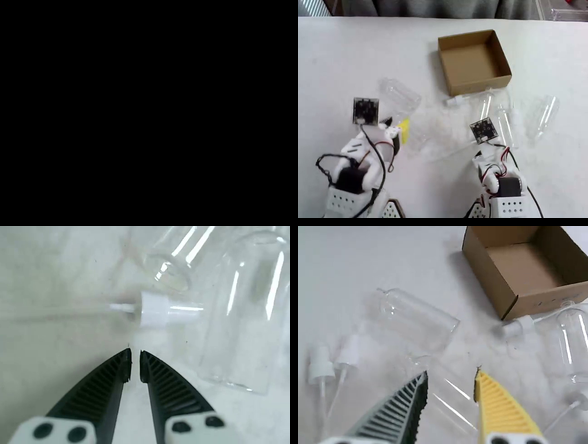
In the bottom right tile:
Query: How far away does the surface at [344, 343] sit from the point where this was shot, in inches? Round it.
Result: 9
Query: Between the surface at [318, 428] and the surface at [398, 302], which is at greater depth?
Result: surface at [398, 302]
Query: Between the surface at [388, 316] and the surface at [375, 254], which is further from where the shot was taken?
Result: surface at [375, 254]
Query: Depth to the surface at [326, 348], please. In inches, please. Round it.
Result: 9
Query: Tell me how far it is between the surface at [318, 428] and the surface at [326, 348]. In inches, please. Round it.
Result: 3
